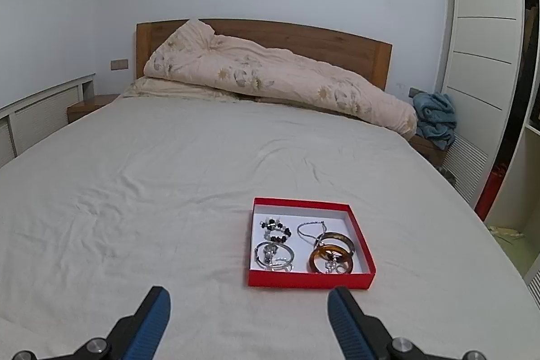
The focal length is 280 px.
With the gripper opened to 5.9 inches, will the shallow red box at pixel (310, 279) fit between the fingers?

No

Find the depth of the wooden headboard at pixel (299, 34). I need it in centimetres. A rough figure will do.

The wooden headboard at pixel (299, 34) sits about 156 centimetres away.

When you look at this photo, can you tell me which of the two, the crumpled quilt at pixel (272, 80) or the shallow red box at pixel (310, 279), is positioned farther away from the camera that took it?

The crumpled quilt is deeper.

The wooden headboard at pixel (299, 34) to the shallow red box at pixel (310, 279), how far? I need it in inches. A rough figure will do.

About 70 inches.

